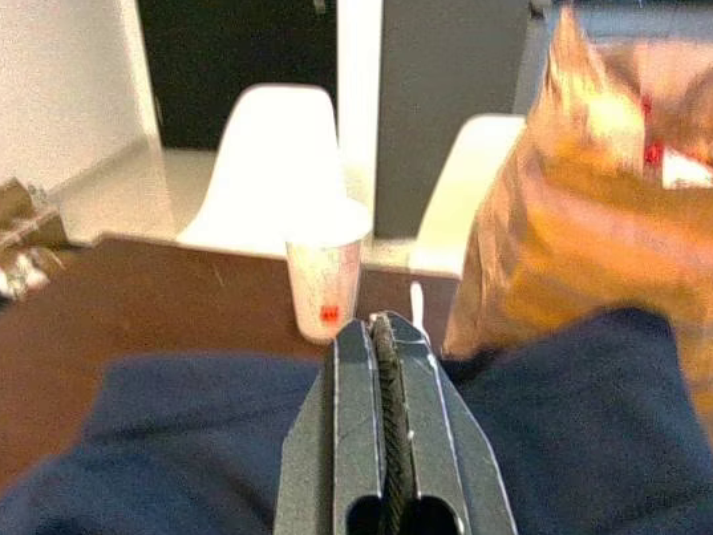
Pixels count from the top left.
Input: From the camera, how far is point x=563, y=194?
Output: 27.9 cm
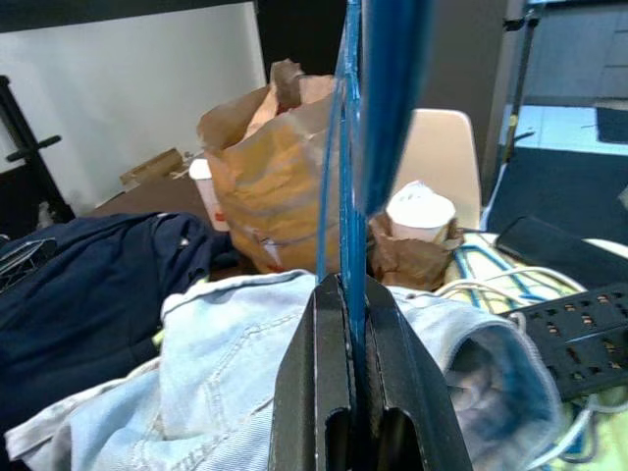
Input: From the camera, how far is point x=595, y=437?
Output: 34.1 cm
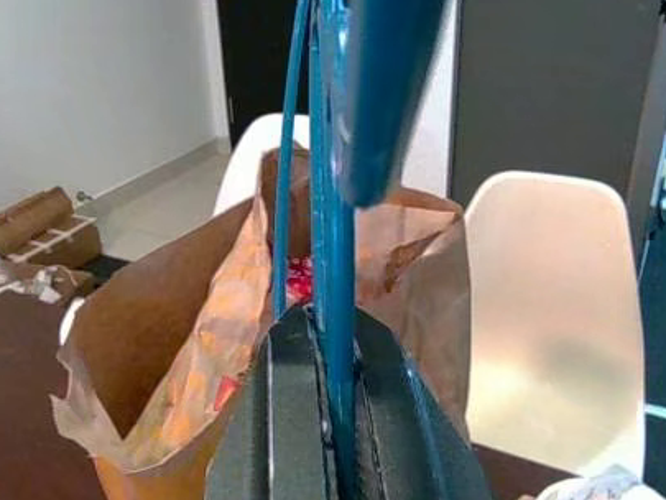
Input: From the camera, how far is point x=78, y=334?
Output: 28.6 cm
